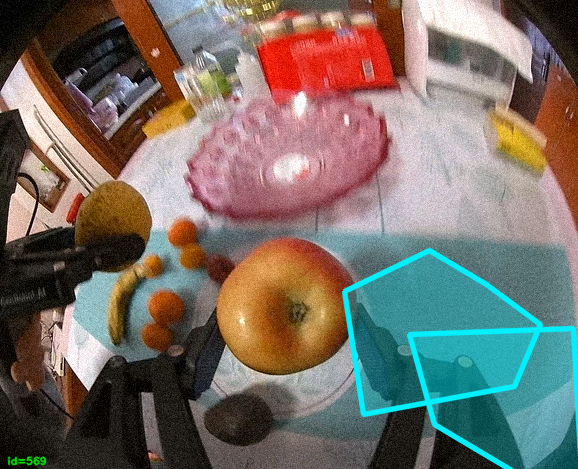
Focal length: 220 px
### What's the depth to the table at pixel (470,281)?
19 centimeters

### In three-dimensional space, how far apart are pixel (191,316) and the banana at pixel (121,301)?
14 centimeters

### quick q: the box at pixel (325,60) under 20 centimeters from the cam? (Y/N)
N

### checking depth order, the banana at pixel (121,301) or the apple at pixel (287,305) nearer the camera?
the apple

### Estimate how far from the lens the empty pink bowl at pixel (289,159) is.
32 centimeters

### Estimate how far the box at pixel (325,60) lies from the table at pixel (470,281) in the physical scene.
46 centimeters

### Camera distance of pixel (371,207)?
26 centimeters

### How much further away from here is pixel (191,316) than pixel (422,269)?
4 centimeters

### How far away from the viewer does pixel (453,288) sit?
19 centimeters

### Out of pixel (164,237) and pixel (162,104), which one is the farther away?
pixel (162,104)

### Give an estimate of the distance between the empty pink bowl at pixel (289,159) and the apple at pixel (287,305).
29 centimeters

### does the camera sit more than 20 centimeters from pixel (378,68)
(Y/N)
Y

